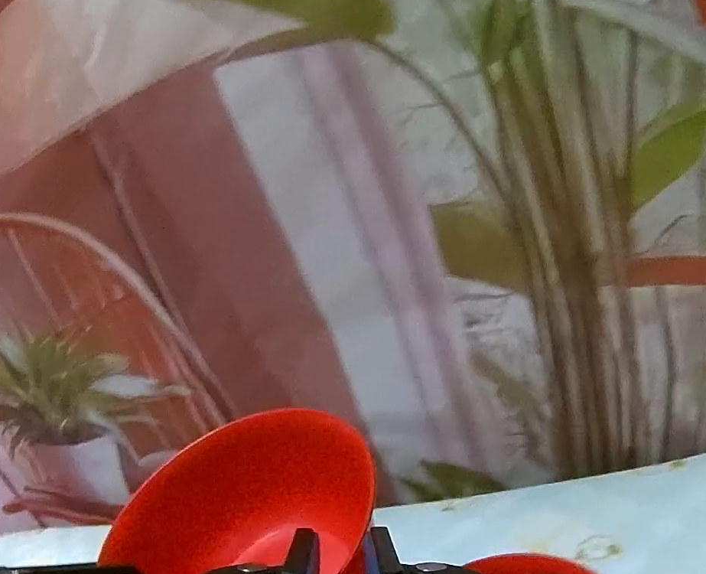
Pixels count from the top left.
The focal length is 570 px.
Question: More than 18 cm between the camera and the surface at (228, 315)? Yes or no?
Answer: Yes.

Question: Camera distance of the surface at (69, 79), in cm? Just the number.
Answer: 37.3

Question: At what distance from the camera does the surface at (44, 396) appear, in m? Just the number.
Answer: 0.535

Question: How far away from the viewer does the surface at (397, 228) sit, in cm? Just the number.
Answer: 37.1

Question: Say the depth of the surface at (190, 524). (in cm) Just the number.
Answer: 20.9

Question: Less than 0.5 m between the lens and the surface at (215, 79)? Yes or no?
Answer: Yes.

